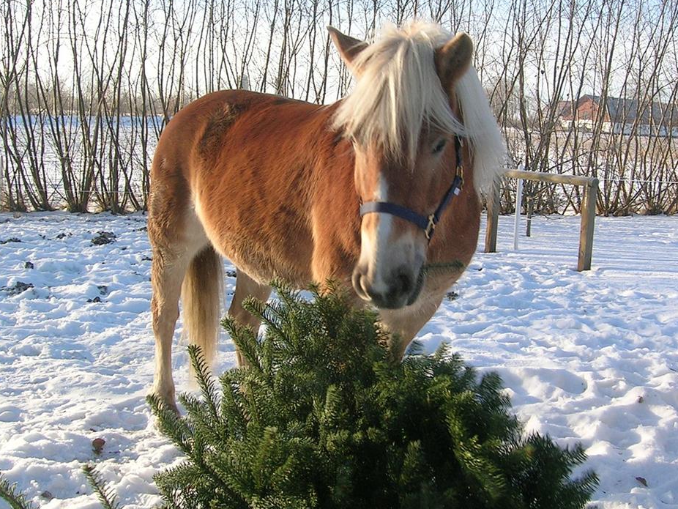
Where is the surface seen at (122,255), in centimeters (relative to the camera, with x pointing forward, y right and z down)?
(727, -255, 1)

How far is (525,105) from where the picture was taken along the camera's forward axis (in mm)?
11670

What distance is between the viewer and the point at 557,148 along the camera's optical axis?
11948mm

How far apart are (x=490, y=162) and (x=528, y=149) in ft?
32.8

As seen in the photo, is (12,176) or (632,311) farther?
(12,176)

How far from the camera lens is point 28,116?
1055 cm

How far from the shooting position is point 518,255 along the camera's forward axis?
7.91m

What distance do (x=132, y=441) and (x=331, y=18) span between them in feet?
31.6

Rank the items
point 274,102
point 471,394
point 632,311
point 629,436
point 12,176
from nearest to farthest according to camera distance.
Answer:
point 471,394
point 629,436
point 274,102
point 632,311
point 12,176

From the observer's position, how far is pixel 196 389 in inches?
143

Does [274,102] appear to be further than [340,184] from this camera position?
Yes

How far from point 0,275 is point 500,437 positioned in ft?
20.8

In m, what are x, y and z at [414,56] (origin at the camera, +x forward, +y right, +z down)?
(2.12, 0.27, -0.71)

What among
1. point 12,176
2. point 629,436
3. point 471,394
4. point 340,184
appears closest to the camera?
point 471,394

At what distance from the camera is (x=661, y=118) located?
489 inches

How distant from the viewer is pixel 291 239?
9.35ft

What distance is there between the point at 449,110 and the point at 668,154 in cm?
1238

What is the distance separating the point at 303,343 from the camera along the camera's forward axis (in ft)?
4.26

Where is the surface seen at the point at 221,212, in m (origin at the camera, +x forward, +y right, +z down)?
(3.22, -0.62, -0.22)

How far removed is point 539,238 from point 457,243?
24.3 feet

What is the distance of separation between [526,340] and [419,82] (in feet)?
9.67

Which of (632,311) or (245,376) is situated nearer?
(245,376)

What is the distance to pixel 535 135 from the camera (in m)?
12.0
